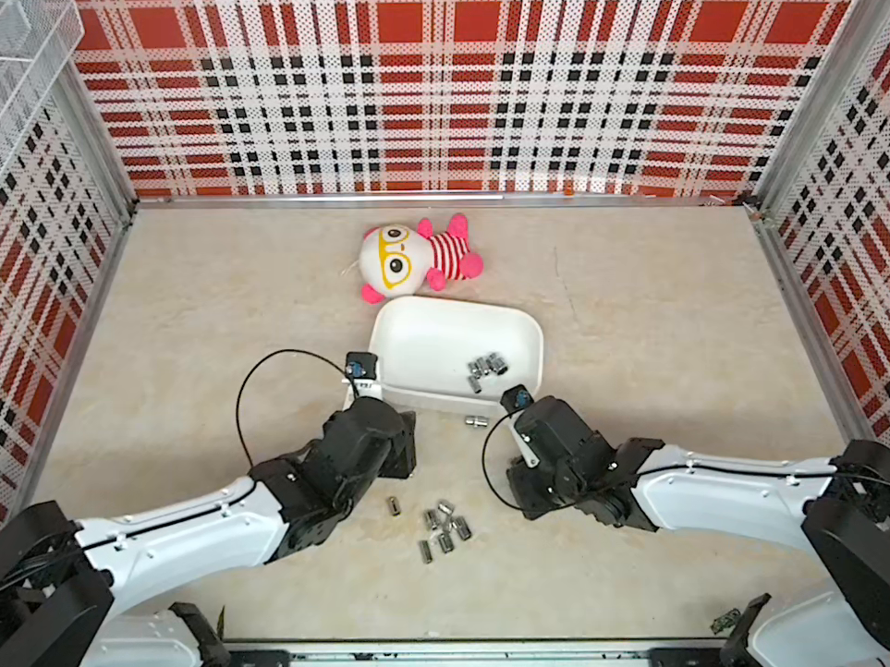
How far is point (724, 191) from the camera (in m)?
1.262
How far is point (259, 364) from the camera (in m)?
0.707
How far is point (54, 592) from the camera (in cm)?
47.3
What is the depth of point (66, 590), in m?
0.423
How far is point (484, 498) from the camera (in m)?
0.891
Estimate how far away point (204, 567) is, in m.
0.529
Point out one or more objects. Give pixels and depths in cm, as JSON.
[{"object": "pink striped plush doll", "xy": [396, 260], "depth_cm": 105.4}]
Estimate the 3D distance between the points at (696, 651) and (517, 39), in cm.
84.7
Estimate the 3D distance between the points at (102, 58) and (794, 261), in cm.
120.9
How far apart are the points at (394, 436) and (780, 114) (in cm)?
89.8
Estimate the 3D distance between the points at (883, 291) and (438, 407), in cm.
66.4
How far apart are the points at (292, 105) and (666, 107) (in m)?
0.631
